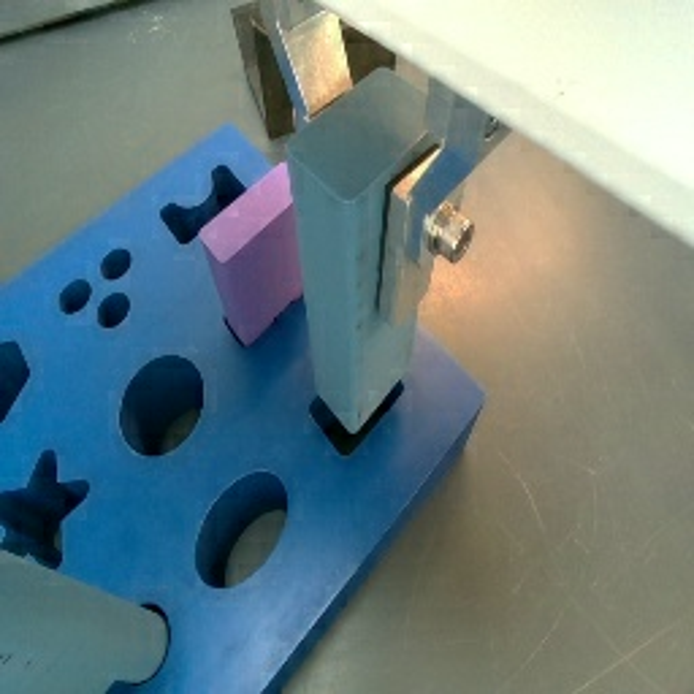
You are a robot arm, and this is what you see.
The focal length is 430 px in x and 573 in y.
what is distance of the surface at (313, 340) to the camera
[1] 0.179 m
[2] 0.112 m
[1] 0.179 m
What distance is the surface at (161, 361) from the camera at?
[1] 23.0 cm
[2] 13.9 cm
[1] 23.0 cm
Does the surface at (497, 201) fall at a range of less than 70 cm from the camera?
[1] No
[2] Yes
[2] Yes
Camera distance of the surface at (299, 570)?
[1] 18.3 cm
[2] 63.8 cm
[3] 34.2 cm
[1] 18.3 cm
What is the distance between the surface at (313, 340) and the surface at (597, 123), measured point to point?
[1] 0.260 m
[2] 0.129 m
[2] 0.129 m
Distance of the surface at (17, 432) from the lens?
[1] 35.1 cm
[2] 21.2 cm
[2] 21.2 cm
